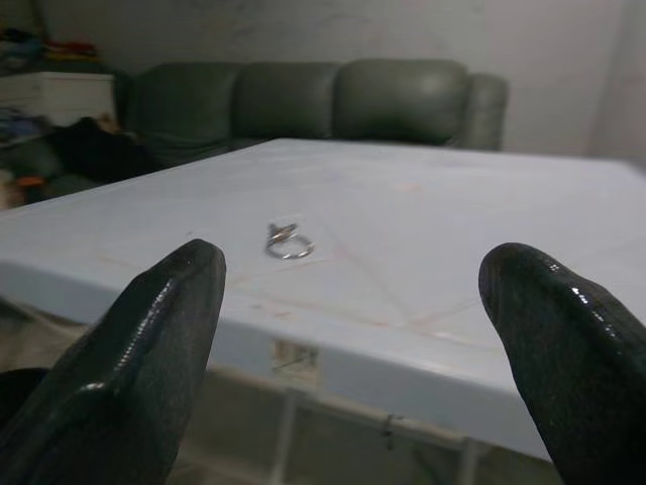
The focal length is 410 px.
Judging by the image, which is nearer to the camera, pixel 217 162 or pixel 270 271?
pixel 270 271

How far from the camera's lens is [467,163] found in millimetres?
790

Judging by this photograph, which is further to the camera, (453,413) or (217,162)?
(217,162)

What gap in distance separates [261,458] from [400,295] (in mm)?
839

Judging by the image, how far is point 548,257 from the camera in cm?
8.5

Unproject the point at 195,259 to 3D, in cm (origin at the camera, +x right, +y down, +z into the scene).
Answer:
(-2.7, 0.5, 8.6)

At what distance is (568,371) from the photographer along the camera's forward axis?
0.070 m

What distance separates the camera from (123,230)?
1.289ft

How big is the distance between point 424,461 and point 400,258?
2.634 feet

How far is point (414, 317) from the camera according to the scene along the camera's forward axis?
0.849ft

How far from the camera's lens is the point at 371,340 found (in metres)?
0.234

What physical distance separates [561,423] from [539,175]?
729 mm

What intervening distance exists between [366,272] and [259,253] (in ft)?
0.311

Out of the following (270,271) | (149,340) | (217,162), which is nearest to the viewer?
(149,340)

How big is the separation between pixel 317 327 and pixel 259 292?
6.0cm

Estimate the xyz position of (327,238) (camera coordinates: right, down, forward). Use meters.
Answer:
(0.005, 0.002, 0.388)

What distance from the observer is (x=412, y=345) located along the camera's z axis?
23.1 centimetres

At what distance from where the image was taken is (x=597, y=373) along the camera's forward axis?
6.3cm

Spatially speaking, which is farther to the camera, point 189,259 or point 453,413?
point 453,413

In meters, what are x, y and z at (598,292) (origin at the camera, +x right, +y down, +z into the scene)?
(0.049, 0.010, 0.072)

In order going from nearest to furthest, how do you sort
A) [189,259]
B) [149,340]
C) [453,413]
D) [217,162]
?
[149,340], [189,259], [453,413], [217,162]

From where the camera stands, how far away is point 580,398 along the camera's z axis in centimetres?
6.7
